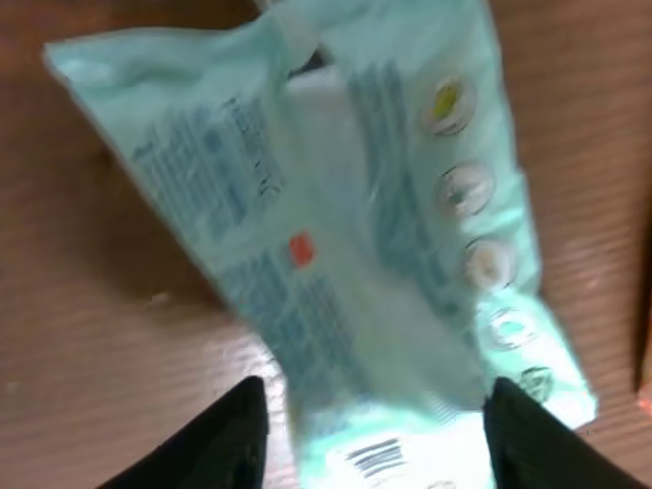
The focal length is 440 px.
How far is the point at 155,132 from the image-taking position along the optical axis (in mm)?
80

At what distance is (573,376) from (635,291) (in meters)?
0.035

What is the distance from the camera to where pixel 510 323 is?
0.099m

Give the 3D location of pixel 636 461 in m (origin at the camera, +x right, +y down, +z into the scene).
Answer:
(0.104, 0.073, 0.137)

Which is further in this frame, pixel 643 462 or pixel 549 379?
pixel 643 462

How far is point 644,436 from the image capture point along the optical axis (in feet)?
0.440

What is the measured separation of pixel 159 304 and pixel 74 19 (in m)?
0.067

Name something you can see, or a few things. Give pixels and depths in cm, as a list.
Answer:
- printed barcode [376,459]: 9.7 cm

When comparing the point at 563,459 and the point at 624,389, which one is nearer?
the point at 563,459

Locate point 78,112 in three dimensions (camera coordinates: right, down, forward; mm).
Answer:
(-55, -30, 104)

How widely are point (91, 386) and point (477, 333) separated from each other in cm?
10.0

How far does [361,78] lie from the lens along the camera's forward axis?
0.079 metres

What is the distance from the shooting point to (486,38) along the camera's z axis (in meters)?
0.082

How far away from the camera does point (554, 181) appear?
0.112 meters

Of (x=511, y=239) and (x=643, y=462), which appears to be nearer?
(x=511, y=239)

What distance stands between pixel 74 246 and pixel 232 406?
61 millimetres

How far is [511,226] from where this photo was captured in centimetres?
9.5

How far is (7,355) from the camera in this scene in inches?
4.67
